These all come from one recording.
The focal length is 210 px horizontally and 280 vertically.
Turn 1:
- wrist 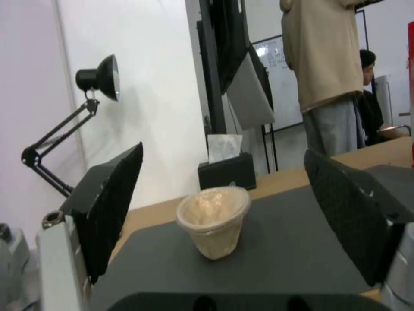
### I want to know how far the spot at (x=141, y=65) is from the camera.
The spot at (x=141, y=65) lies at roughly 93.4 centimetres from the camera.

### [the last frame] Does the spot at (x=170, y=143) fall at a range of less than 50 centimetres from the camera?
No

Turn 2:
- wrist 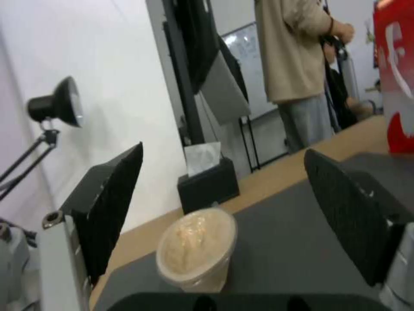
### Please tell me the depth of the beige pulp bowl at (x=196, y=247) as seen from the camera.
Looking through the camera, the beige pulp bowl at (x=196, y=247) is about 44.6 centimetres away.

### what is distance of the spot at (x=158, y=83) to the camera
From the viewpoint of this photo, the spot at (x=158, y=83) is 87.8 centimetres away.

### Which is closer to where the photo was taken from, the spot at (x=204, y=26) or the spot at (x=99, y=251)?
Of the spot at (x=204, y=26) and the spot at (x=99, y=251), the shallower in depth is the spot at (x=99, y=251).

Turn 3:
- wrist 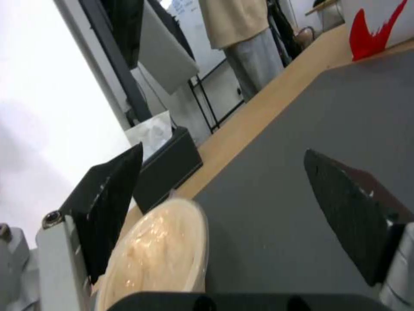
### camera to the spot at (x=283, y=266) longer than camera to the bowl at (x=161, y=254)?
No

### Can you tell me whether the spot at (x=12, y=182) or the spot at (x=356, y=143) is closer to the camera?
The spot at (x=12, y=182) and the spot at (x=356, y=143) differ in depth, and the closer of them is the spot at (x=356, y=143).

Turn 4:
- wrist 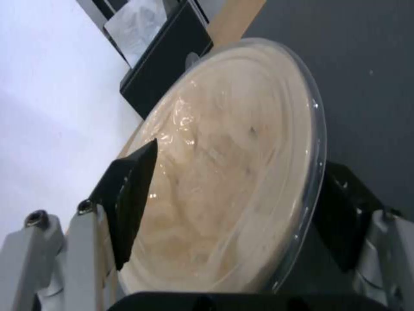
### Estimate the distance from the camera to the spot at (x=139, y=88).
The image puts the spot at (x=139, y=88) at a depth of 41.2 centimetres.

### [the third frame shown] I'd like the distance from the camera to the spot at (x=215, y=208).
Seen from the camera, the spot at (x=215, y=208) lies at a depth of 40.3 centimetres.

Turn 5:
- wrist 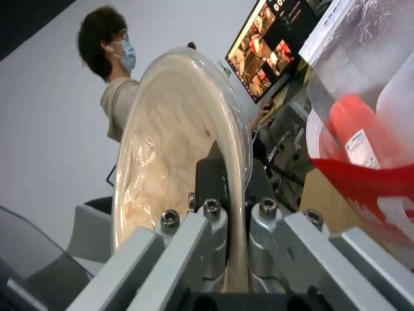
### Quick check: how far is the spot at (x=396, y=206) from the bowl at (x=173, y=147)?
The real-world distance between the spot at (x=396, y=206) and the bowl at (x=173, y=147) is approximately 23.7 centimetres.

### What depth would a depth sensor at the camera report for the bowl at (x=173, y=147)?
Seen from the camera, the bowl at (x=173, y=147) lies at a depth of 19.3 centimetres.

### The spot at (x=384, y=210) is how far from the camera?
The camera's distance to the spot at (x=384, y=210) comes out to 23.5 centimetres.

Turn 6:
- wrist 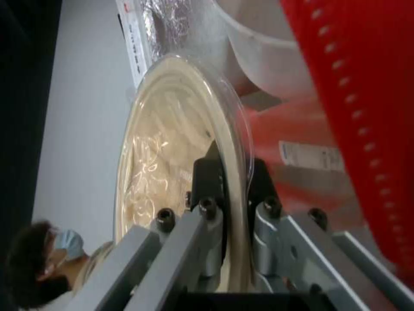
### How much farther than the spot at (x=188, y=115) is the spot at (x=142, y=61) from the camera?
The depth of the spot at (x=142, y=61) exceeds that of the spot at (x=188, y=115) by 15.6 centimetres.

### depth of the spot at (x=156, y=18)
Measured from the camera, the spot at (x=156, y=18) is 30.9 centimetres away.

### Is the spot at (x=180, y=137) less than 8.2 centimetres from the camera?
No

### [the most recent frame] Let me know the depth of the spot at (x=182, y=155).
The camera's distance to the spot at (x=182, y=155) comes out to 17.9 centimetres.

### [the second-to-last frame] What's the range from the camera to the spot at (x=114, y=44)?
The camera's distance to the spot at (x=114, y=44) comes out to 101.3 centimetres.

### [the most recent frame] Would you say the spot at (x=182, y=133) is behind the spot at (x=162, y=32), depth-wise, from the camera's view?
No

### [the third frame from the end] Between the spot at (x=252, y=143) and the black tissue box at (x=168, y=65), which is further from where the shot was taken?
From the camera's viewpoint, the farther of the black tissue box at (x=168, y=65) and the spot at (x=252, y=143) is the black tissue box at (x=168, y=65).

